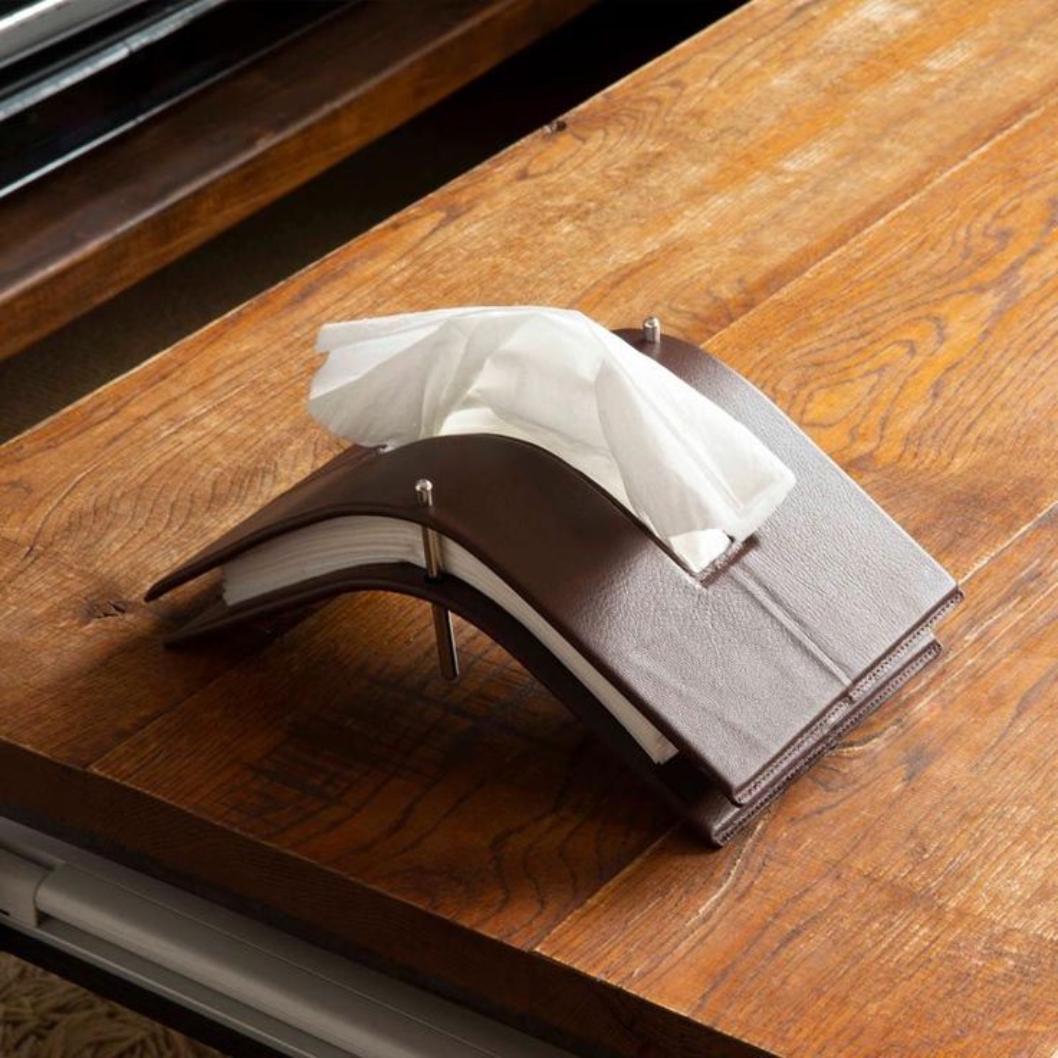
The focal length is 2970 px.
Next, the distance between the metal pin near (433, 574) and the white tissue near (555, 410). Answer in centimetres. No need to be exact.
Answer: 6 cm
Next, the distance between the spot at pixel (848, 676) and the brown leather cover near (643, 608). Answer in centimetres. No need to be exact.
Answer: 7 cm
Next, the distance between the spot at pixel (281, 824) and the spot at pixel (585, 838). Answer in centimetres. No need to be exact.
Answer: 9 cm
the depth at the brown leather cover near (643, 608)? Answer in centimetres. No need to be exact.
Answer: 89 cm
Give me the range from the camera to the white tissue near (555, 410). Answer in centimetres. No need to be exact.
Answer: 92 cm
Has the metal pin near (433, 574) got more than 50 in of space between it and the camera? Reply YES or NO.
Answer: NO
